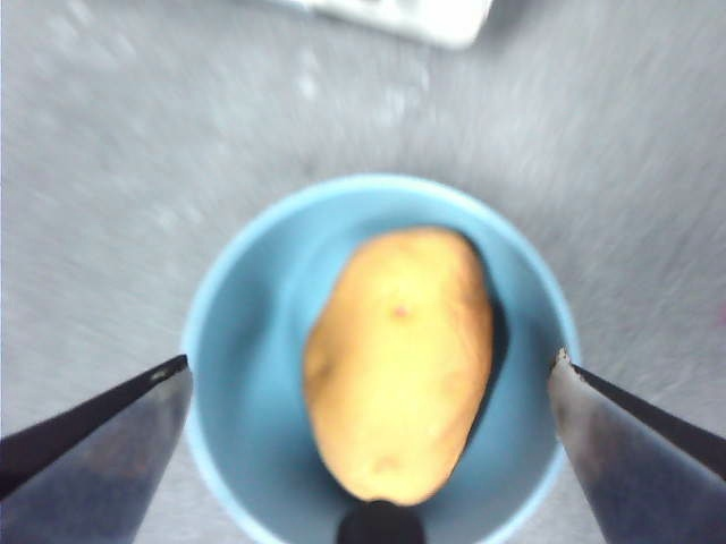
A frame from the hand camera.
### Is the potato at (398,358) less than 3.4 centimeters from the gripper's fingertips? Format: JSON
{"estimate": true}

